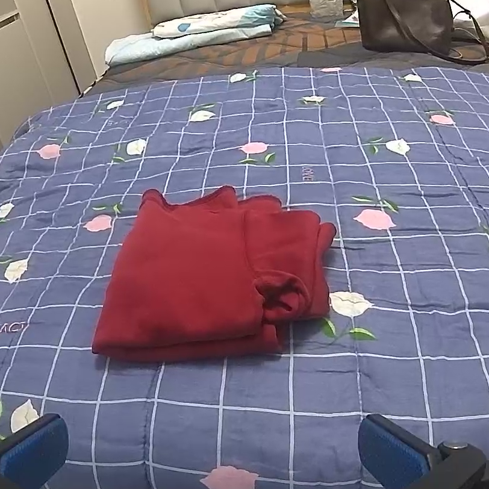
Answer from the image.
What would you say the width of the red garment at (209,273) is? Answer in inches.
9.4 in
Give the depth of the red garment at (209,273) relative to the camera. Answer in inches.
19.2 in
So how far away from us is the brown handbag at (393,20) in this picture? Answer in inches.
41.4 in
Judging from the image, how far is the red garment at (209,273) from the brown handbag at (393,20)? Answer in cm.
112.8 cm
